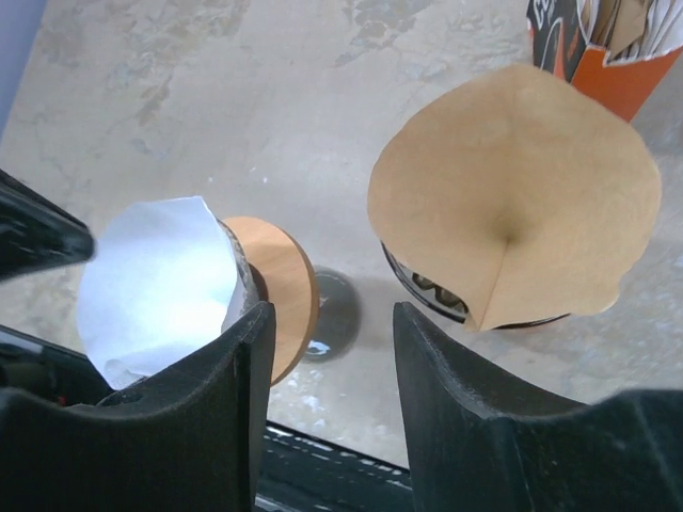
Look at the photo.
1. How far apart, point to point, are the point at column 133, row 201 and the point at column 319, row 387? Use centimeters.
32.5 cm.
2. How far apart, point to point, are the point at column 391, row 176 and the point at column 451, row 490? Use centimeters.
15.6 cm.
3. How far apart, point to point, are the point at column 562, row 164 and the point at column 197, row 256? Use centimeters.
17.9 cm.
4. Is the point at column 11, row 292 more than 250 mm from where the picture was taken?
Yes.
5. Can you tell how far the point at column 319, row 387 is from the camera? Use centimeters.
42.0 cm.
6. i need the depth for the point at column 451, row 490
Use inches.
3.0 in.
